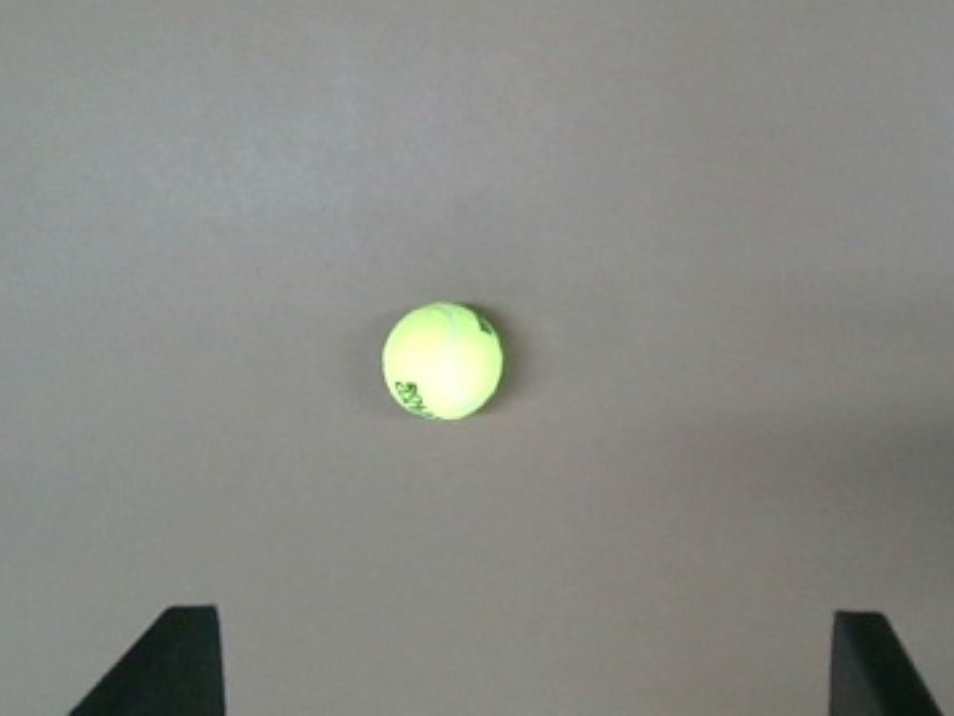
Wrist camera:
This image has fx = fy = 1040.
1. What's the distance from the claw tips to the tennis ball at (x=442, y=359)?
approximately 16.7 in
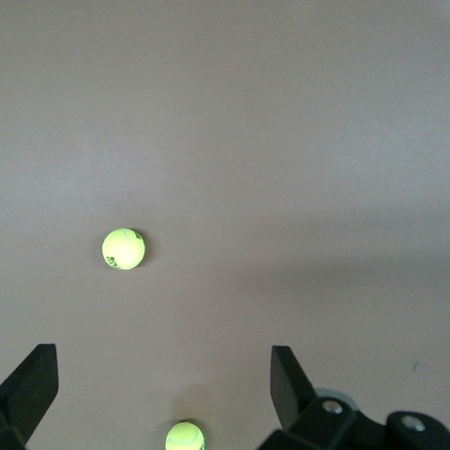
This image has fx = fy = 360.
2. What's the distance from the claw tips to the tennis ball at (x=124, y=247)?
approximately 16.6 in
